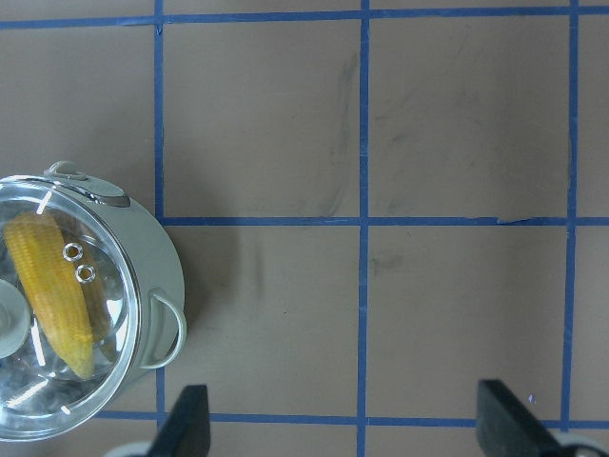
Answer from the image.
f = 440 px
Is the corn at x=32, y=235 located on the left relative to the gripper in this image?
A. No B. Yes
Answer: B.
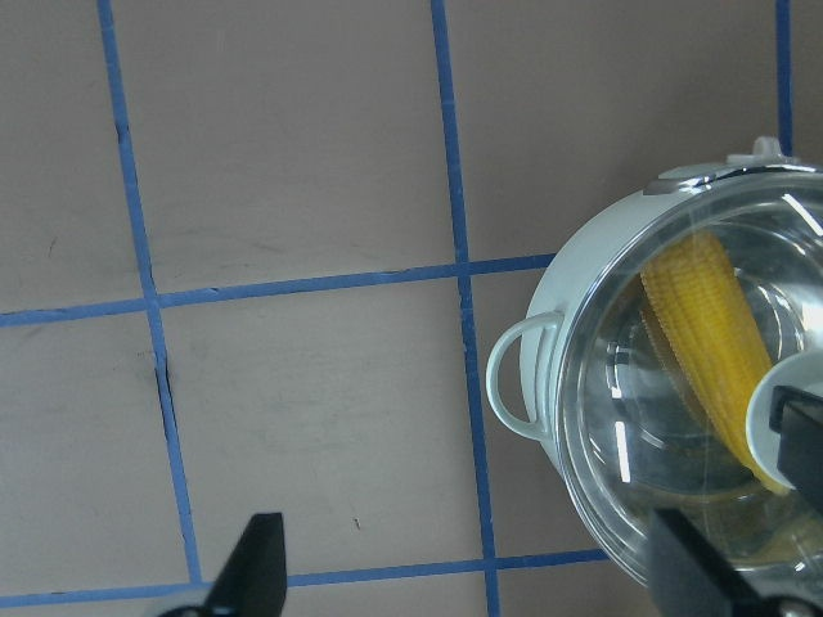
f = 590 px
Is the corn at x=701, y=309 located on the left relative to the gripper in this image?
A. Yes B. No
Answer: B.
